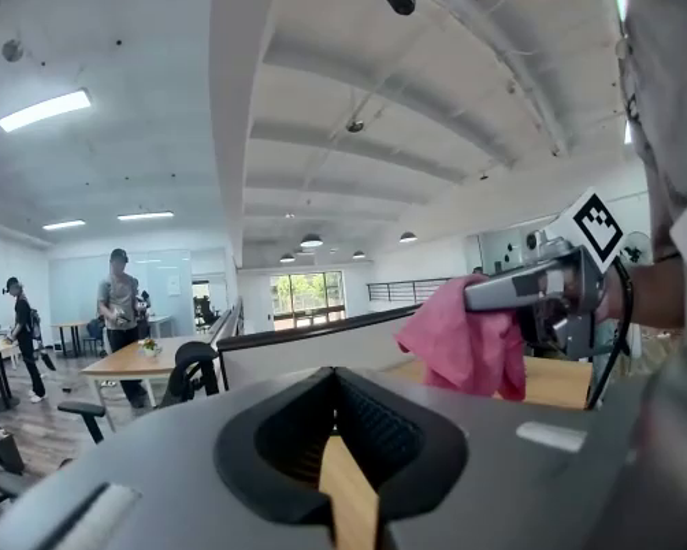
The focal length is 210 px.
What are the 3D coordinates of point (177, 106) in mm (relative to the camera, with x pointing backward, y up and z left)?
(-1751, 2215, 2157)

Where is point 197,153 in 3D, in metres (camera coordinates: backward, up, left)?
(-2.812, 2.116, 2.528)

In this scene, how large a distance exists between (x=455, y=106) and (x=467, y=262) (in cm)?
401.2

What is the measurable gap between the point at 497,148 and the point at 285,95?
175.79 inches

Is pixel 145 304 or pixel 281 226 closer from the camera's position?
pixel 145 304

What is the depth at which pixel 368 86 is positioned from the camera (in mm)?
1995

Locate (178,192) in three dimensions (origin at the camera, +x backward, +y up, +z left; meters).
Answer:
(-3.728, 1.885, 3.743)

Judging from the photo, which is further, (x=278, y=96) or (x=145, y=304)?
(x=145, y=304)

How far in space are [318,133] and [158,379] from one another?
385.0 cm

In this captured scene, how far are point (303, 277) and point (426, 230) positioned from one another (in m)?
3.89

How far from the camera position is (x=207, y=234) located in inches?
174.08

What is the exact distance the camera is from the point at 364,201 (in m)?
5.55

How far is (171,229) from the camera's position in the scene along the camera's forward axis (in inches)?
156.74

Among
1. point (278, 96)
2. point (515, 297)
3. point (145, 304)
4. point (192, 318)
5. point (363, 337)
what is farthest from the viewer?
point (192, 318)

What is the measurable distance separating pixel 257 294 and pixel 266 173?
310.3 cm

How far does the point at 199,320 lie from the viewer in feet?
13.95

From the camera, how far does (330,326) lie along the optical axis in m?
0.91

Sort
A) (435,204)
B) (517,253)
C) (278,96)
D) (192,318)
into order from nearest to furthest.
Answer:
(278,96), (192,318), (517,253), (435,204)

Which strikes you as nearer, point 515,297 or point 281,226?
point 515,297

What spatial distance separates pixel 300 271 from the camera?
5.60 m

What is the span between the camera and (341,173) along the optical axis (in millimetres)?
4380

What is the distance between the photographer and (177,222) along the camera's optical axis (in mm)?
4058

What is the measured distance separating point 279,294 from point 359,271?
7.590 ft
